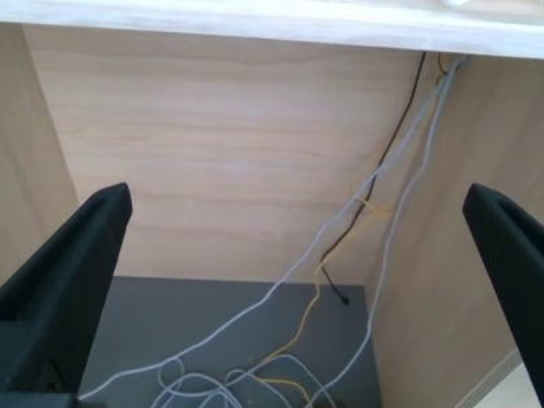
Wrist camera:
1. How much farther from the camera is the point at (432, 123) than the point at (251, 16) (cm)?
60.2
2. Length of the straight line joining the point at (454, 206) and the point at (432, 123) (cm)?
17.1
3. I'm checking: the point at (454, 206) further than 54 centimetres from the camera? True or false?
True
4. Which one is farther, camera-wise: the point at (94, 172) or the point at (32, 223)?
point at (94, 172)
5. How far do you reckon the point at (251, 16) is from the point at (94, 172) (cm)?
82.5
